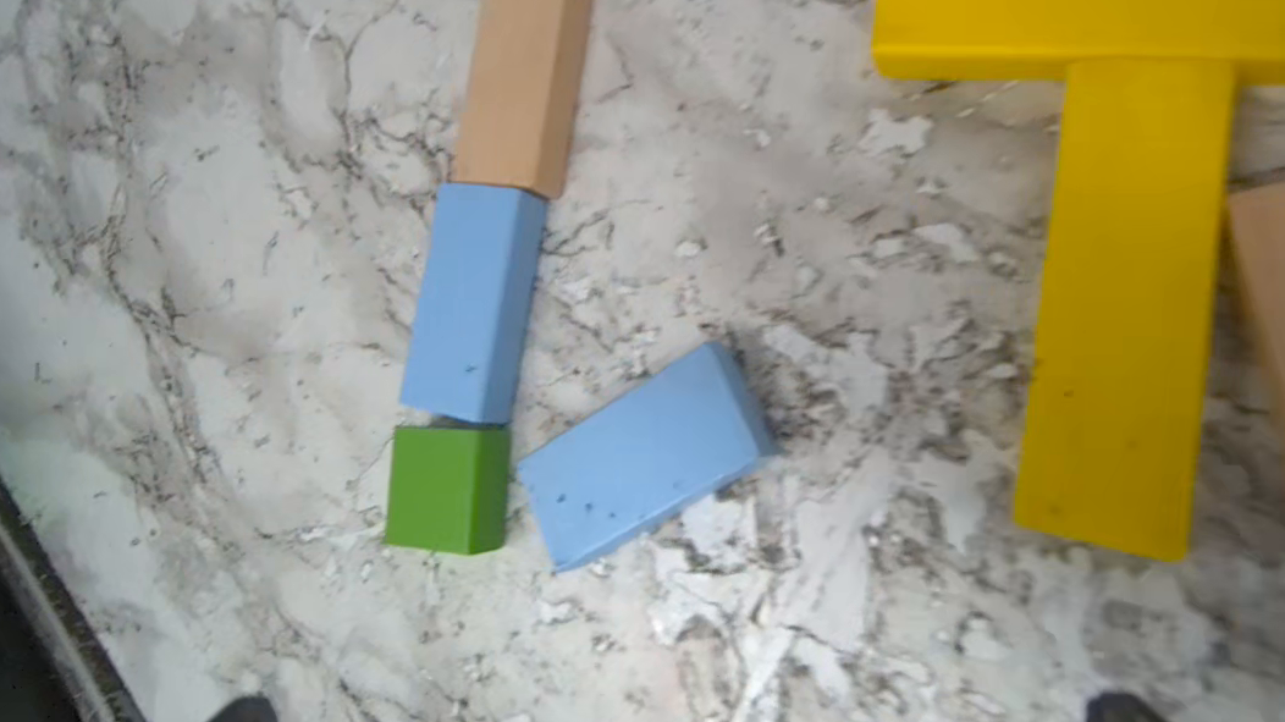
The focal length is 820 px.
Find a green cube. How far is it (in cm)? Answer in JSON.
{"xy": [446, 510], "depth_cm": 21.9}
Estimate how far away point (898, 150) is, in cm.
19.9
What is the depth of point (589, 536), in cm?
20.1
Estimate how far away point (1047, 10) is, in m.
0.175
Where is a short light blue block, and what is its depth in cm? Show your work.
Pixel: (470, 321)
Edges: (419, 292), (528, 311)
Apparent span = √((528 - 419)² + (311 - 292)²) = 111 px
True span ≈ 3.2 cm
Distance = focal length × true span / apparent span = 820 × 3.2 / 111 = 23.6 cm
